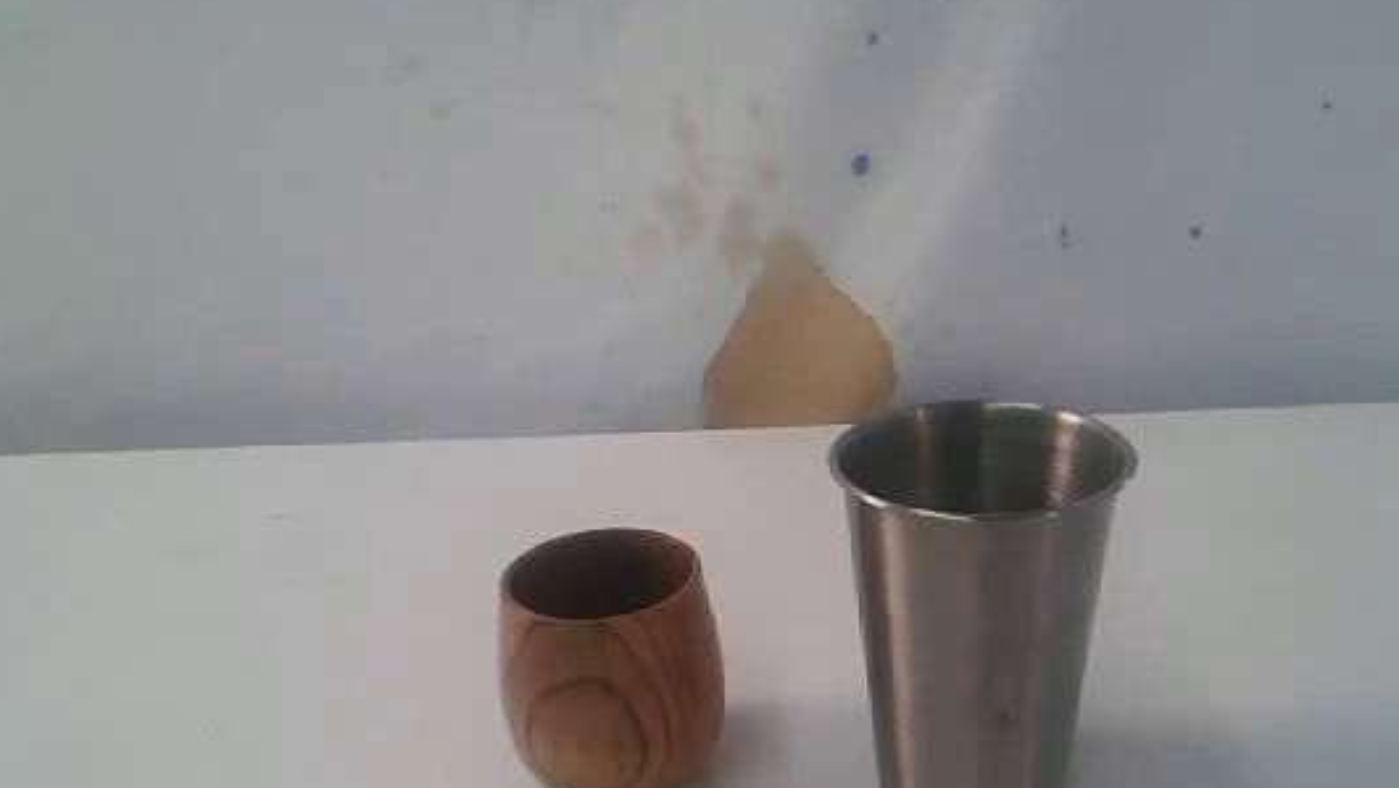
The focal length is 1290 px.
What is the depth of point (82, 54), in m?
0.645
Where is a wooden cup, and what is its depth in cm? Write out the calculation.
Location: (607, 670)
Endpoints: (501, 669), (723, 669)
Span in the image = 723 - 501 = 222 px
Physical span ≈ 6.9 cm
Depth = focal length * physical span / span in the image = 1290 * 6.9 / 222 = 40.1 cm
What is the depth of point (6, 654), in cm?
52.4
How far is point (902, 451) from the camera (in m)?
0.394
